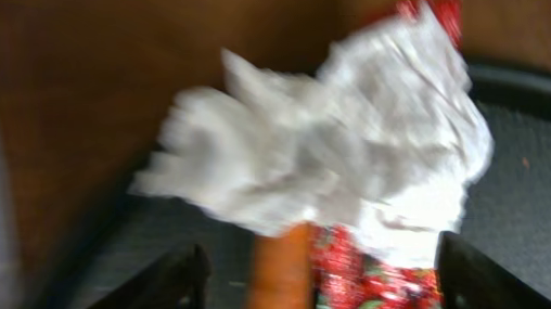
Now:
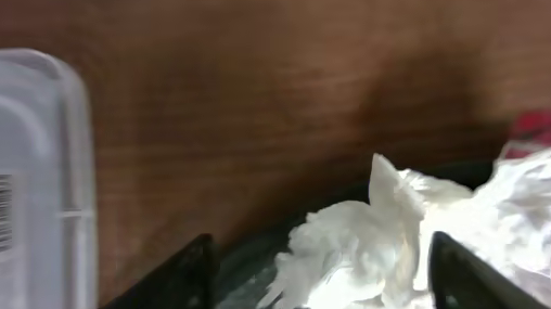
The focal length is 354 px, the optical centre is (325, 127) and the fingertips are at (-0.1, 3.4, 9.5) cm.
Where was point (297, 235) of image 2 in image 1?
[168, 131]
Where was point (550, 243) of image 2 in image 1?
[379, 111]
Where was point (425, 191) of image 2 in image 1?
[284, 88]
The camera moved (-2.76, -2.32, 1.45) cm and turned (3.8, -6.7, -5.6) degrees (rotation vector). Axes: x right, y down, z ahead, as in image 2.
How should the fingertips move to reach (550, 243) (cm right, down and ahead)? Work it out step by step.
Same point in image 1: (379, 111)
Lens distortion: small
Corrected for the turn = (379, 111) rotated by (-3.8, 6.7, 5.6) degrees = (422, 142)
Parallax in x = 422 - 550 = -128 px
Pixels from centre = 422 - 325 = 97 px
Depth = (focal length * move right - pixels from centre * move ahead) / parallax = (354 * (-2.76) - 97 * 1.45) / (-128) = (-977.04 - 140.65) / (-128) = -1117.69 / (-128) = 8.7 cm
Right of the camera = (x - centre x) * depth / focal length = (550 - 325) * 8.7 / 354 = 5.5 cm
Down from the camera = (y - centre y) * depth / focal length = (243 - 127) * 8.7 / 354 = 2.9 cm
Offset = (right, down, depth) - fingertips = (5.5, 2.9, 8.7) - (-0.1, 3.4, 9.5) = (5.6, -0.5, -0.8) cm
Is that point where the fingertips would close? no
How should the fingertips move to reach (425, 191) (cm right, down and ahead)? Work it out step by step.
Same point in image 1: (284, 88)
Lens distortion: small
Corrected for the turn = (284, 88) rotated by (-3.8, 6.7, 5.6) degrees = (328, 110)
Parallax in x = 328 - 425 = -97 px
Pixels from centre = 328 - 325 = 3 px
Depth = (focal length * move right - pixels from centre * move ahead) / parallax = (354 * (-2.76) - 3 * 1.45) / (-97) = (-977.04 - 4.35) / (-97) = -981.39 / (-97) = 10.1 cm
Right of the camera = (x - centre x) * depth / focal length = (425 - 325) * 10.1 / 354 = 2.9 cm
Down from the camera = (y - centre y) * depth / focal length = (191 - 127) * 10.1 / 354 = 1.8 cm
Offset = (right, down, depth) - fingertips = (2.9, 1.8, 10.1) - (-0.1, 3.4, 9.5) = (3.0, -1.6, 0.6) cm
Is that point where the fingertips would close? maybe
